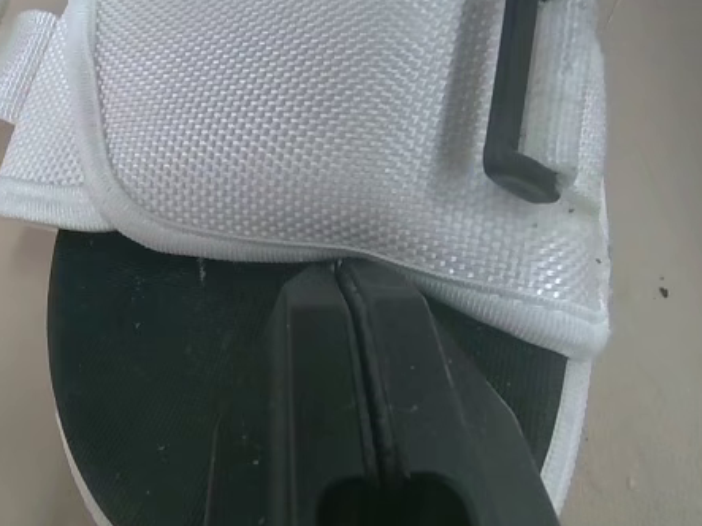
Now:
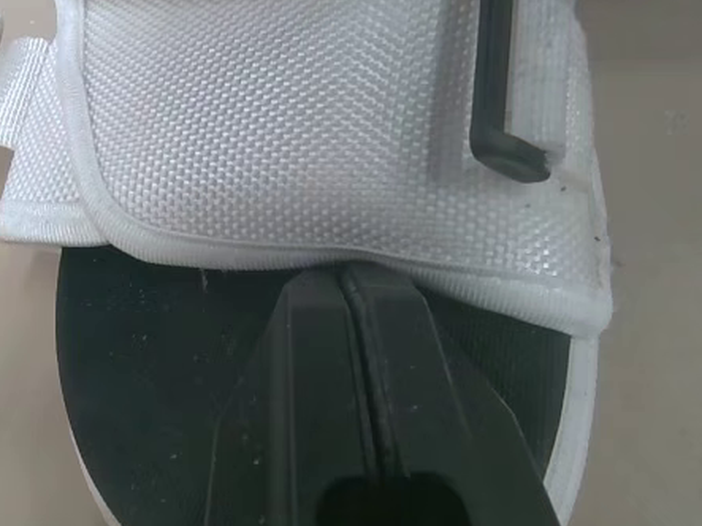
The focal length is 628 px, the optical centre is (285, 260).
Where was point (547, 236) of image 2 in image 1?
moved
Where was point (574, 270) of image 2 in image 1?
moved
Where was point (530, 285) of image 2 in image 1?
moved
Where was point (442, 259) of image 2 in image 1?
moved
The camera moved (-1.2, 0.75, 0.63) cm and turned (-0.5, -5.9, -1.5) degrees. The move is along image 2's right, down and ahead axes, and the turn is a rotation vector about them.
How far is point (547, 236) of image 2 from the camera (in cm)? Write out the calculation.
Match in image 1: it moved, so can't triangulate
Estimated depth ≈ 8.3 cm
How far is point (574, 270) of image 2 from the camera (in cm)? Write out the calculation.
Match in image 1: it moved, so can't triangulate
Estimated depth ≈ 8.4 cm
